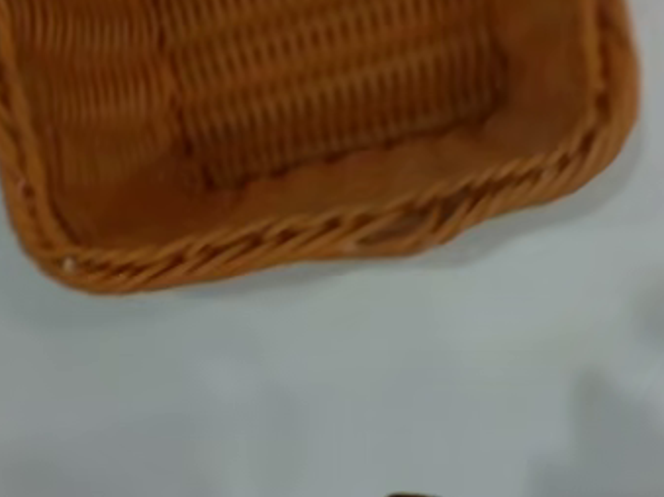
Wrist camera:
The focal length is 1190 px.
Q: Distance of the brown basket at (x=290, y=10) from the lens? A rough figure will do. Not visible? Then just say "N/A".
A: 44 cm
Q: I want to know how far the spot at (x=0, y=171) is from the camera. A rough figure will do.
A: 37 cm
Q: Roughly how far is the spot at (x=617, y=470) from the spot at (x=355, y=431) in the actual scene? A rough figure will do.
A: 9 cm
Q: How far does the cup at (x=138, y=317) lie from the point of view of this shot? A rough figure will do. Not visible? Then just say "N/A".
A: N/A
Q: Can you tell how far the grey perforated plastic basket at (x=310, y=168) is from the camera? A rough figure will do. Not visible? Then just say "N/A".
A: N/A
